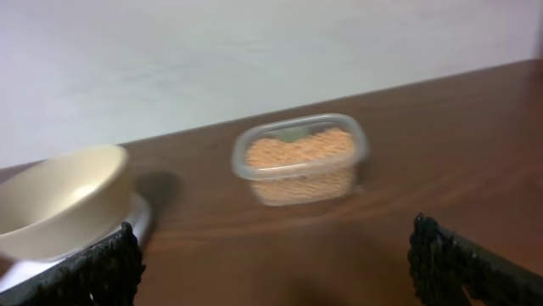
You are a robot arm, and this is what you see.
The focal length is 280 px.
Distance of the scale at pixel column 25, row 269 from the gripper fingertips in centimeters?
37.1
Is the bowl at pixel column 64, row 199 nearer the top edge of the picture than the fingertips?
yes
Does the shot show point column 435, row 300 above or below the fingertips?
below
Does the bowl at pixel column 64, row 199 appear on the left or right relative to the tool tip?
left
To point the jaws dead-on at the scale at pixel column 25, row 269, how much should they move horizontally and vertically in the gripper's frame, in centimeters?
left: 28.2, then down: 18.3
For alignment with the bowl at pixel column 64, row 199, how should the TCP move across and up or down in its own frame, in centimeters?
left: 28.7, then down: 14.8
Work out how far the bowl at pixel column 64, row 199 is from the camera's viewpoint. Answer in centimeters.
38.1
